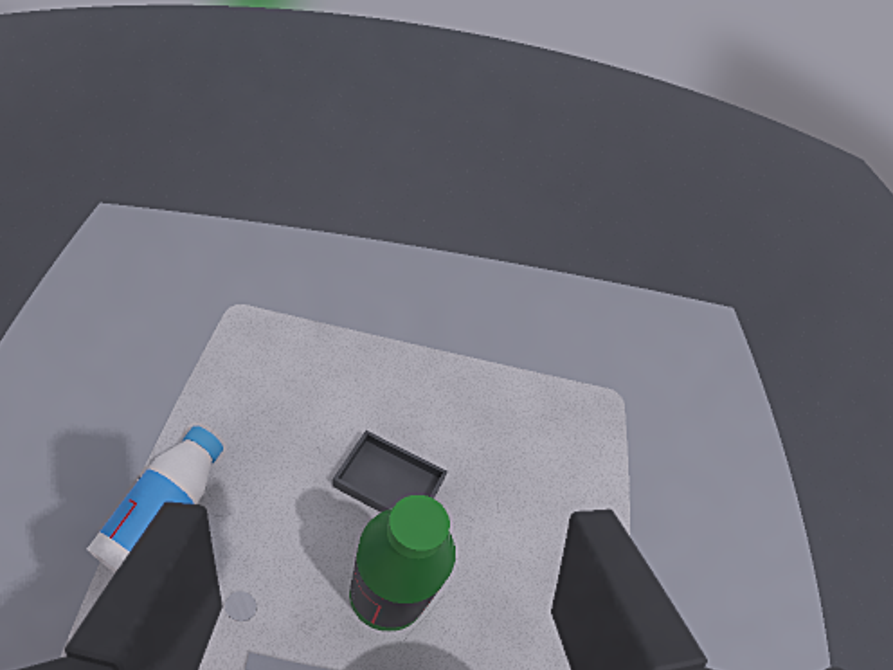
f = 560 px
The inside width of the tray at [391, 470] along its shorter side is 0.046m.
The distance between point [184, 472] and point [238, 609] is 0.104m.
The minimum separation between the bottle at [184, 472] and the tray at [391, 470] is 0.087m.
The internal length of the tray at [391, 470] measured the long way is 0.068m.
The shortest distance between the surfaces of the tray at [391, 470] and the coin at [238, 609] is 0.107m.
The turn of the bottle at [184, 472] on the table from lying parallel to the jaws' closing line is 67°.
